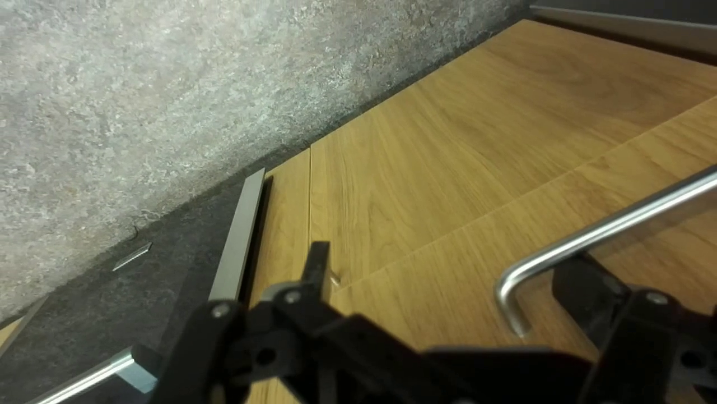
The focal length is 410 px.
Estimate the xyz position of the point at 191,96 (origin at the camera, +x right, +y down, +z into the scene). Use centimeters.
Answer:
(-34.5, -21.7, 84.4)

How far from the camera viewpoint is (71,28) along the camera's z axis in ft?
2.519

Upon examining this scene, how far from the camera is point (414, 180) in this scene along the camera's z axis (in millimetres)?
518

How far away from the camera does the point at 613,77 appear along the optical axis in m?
0.457

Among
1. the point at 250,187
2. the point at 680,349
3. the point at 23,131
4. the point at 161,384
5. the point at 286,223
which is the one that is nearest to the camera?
the point at 161,384

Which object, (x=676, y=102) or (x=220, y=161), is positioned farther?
(x=220, y=161)

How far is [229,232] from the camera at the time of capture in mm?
648

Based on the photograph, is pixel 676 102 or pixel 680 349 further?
pixel 676 102

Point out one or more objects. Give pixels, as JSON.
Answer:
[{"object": "metal drawer handle", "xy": [594, 233]}]

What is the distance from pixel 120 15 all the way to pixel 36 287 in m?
0.741

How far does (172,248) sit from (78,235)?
42.0 centimetres

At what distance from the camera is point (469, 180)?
0.456 m

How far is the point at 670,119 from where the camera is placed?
36.3cm

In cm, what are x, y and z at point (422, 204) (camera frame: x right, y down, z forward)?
(7.1, 0.2, 46.9)

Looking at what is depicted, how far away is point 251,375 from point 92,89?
0.912 meters

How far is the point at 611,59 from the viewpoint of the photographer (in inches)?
19.12

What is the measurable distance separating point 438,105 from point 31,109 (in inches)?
31.92

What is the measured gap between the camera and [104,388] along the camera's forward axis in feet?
1.406
